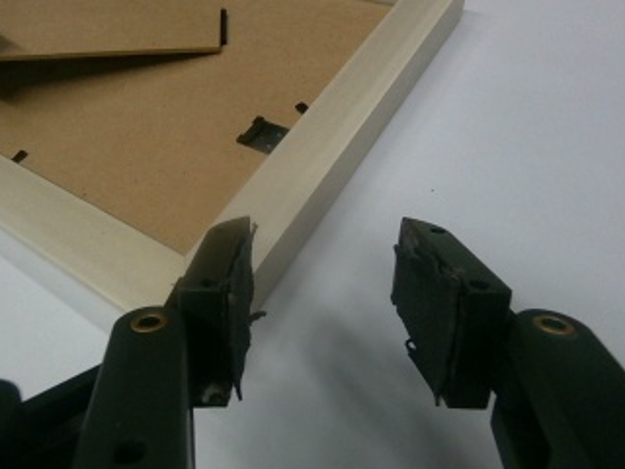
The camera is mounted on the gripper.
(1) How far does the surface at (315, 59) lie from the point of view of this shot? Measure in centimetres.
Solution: Depth: 18.6 centimetres.
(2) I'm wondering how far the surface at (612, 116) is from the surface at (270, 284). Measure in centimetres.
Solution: I get 14.5 centimetres.
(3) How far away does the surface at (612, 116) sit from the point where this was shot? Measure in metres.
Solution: Depth: 0.169 metres.
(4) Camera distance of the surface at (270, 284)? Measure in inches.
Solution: The camera is 5.4 inches from the surface at (270, 284).
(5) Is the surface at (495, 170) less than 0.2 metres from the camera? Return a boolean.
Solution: true
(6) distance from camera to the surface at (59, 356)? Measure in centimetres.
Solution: That's 13.4 centimetres.
